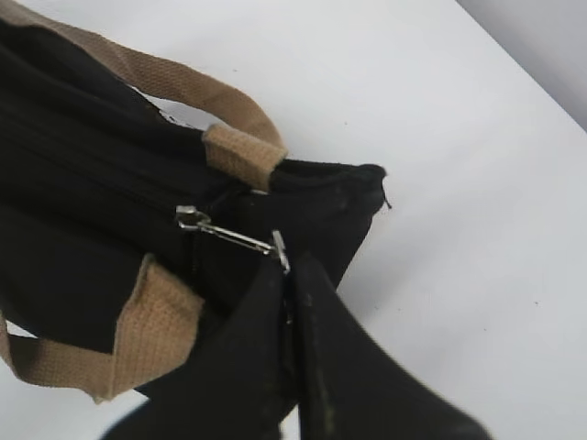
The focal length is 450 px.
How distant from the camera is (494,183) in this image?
0.32 meters

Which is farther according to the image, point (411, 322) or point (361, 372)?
point (411, 322)

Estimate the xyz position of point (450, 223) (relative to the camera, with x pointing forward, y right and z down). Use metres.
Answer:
(0.309, 0.106, 0.014)

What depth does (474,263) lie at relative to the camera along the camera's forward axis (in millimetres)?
302

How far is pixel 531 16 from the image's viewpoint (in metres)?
0.35

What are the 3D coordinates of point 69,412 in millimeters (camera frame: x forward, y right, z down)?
(286, -143, 132)

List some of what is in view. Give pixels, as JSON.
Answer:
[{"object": "zipper", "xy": [230, 234]}, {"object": "black bag", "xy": [111, 183]}]

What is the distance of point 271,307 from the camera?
92mm

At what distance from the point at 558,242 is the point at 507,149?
0.07 m

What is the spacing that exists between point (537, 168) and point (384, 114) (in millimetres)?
113

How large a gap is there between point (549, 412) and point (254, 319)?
0.901 feet

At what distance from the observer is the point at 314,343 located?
0.262 feet

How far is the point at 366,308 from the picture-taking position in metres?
0.30

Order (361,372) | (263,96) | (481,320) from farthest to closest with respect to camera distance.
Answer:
1. (263,96)
2. (481,320)
3. (361,372)

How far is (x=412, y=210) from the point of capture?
0.31 m

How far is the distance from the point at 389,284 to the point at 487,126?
0.446ft

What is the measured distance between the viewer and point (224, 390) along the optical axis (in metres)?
0.07

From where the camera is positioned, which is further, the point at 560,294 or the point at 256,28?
the point at 256,28
